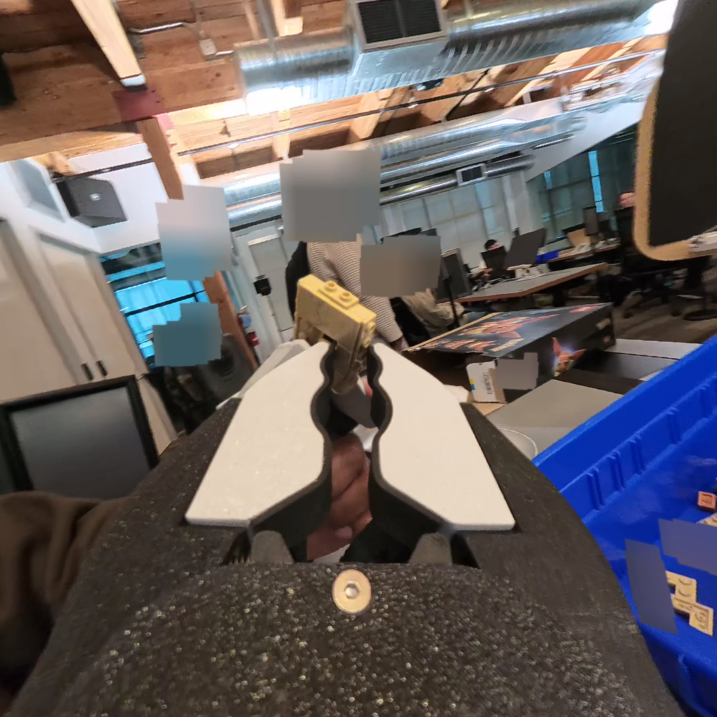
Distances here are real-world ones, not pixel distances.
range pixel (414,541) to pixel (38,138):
3901 millimeters
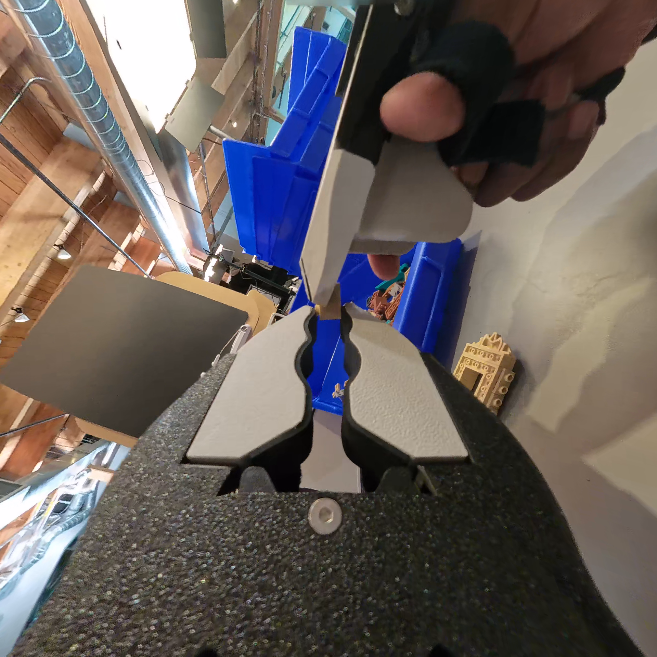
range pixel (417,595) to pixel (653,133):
248 millimeters
